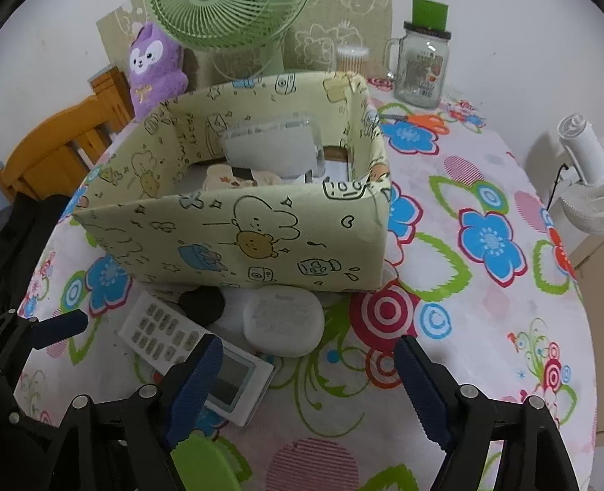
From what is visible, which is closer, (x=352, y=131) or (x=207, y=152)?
(x=352, y=131)

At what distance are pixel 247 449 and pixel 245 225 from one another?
5.35 inches

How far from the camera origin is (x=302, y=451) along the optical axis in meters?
0.122

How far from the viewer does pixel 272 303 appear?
0.161 meters

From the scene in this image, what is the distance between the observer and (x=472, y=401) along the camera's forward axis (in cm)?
5.8

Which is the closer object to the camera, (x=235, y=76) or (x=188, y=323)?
(x=188, y=323)

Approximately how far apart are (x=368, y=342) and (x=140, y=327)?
16.2 cm

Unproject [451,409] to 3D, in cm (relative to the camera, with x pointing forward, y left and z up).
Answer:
(5.8, -4.6, -4.9)

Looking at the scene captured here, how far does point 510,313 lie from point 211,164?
0.324 metres

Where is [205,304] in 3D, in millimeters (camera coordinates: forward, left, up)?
(180, 72, -43)

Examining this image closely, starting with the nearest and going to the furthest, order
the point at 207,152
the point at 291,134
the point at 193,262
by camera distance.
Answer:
the point at 193,262, the point at 291,134, the point at 207,152

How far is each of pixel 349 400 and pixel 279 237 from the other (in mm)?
108

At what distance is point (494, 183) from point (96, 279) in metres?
0.452

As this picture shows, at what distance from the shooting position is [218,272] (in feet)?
0.531

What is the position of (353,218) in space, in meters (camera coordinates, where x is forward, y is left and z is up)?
(0.108, -0.022, 0.012)

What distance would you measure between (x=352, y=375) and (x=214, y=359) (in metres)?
0.091

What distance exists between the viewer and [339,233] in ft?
0.381

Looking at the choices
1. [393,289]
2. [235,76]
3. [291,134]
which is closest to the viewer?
[393,289]

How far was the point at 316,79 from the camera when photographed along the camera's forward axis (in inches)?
7.34

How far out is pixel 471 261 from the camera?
0.183 m

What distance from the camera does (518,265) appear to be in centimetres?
17.6

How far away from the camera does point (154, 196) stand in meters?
0.206

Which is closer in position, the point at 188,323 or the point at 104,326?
the point at 188,323
